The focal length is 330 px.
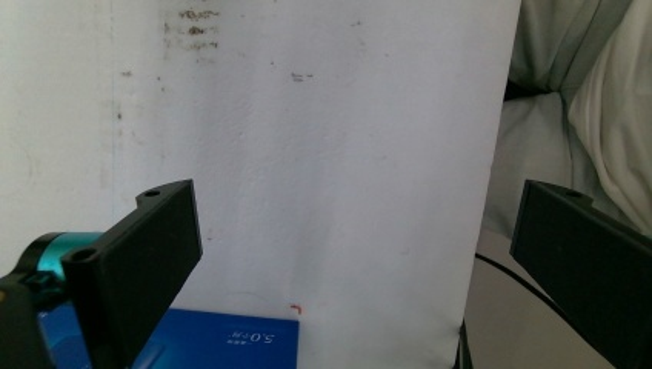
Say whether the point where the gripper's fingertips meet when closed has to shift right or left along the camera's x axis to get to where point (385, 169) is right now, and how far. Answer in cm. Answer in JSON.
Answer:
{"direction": "right", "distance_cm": 3.7}

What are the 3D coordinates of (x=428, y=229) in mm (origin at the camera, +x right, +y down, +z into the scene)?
(85, 38, 273)

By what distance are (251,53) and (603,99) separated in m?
0.36

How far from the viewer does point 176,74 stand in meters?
0.25

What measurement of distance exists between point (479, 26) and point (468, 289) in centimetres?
21.2

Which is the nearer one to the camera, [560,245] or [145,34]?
[560,245]

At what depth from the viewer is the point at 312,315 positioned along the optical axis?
0.919 feet

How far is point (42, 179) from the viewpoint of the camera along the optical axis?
0.25 m

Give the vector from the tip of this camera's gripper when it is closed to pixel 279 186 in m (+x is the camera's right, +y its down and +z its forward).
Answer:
(-0.046, -0.004, 0.150)

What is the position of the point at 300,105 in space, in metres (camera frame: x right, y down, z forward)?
(-0.018, -0.060, 0.254)

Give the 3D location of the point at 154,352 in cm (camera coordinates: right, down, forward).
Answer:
(-12.0, 12.0, 23.4)

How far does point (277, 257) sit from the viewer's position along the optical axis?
0.27m

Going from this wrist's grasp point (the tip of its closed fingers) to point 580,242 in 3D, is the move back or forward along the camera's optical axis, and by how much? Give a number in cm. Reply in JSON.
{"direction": "back", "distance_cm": 3.7}

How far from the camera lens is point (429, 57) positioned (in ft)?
0.83

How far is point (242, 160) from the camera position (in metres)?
0.26

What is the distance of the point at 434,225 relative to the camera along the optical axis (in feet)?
0.89

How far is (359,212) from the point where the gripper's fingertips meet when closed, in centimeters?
15.7

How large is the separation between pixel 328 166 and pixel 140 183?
0.480ft

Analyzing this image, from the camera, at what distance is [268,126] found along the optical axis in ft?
0.84

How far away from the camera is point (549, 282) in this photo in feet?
0.28

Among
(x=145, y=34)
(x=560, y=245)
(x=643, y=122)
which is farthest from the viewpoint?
(x=643, y=122)

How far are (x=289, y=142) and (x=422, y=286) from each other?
0.534 ft

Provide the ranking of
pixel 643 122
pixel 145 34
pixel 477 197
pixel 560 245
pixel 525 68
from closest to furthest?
1. pixel 560 245
2. pixel 145 34
3. pixel 477 197
4. pixel 643 122
5. pixel 525 68

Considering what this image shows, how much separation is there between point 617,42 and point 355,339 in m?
0.39

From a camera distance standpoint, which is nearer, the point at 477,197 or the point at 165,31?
the point at 165,31

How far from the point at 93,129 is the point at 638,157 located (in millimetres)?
503

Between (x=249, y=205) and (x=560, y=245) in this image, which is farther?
(x=249, y=205)
